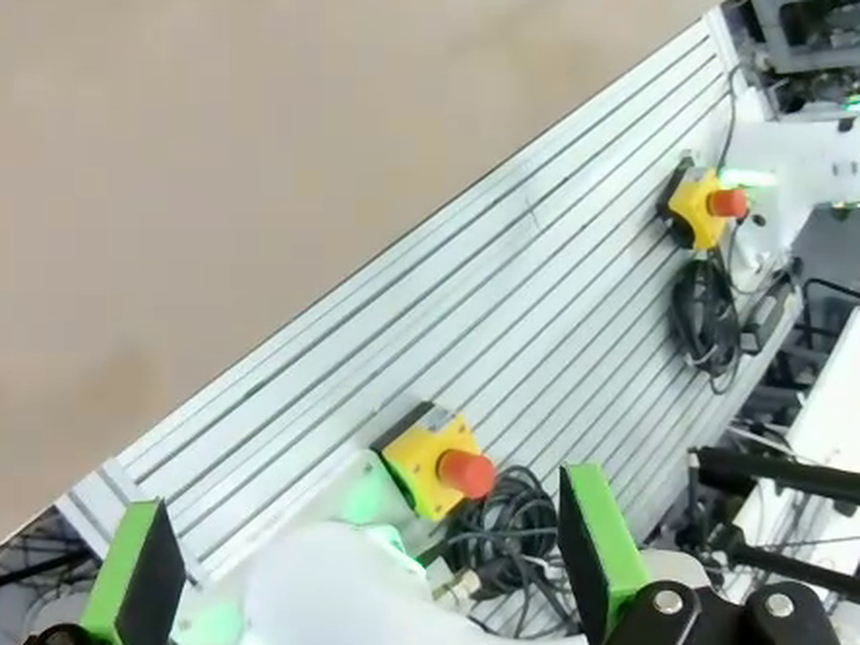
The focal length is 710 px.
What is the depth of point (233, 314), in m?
0.412
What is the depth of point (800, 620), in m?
0.084
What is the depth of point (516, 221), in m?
0.712
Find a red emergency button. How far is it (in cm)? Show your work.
Pixel: (467, 473)
Endpoints: (439, 467), (493, 480)
Span in pixels = √((493 - 439)² + (480 - 467)²) = 56 px
Physical span ≈ 4.8 cm
Distance from the camera = focal length × physical span / span in pixels = 710 × 4.8 / 56 = 60.9 cm
